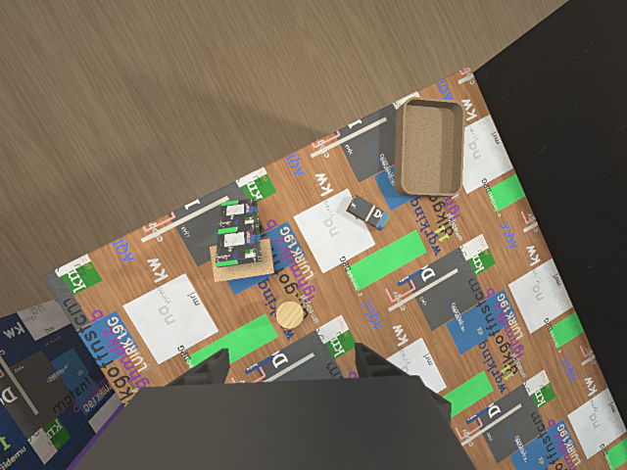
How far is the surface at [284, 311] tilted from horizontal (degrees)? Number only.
1
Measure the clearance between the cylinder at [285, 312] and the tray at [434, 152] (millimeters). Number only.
198
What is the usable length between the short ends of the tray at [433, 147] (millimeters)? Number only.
120
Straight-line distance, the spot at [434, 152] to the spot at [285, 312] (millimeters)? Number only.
295
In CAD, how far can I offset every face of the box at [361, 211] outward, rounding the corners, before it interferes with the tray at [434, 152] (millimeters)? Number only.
34
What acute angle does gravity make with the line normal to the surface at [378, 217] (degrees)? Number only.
0
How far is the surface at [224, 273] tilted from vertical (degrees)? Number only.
90
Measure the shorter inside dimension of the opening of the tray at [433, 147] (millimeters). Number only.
81
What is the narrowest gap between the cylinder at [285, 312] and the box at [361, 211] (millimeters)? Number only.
132
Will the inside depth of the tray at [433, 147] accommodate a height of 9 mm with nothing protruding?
Yep.
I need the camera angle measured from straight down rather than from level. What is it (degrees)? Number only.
9
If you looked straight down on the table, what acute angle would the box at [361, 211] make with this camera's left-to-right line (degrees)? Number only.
30
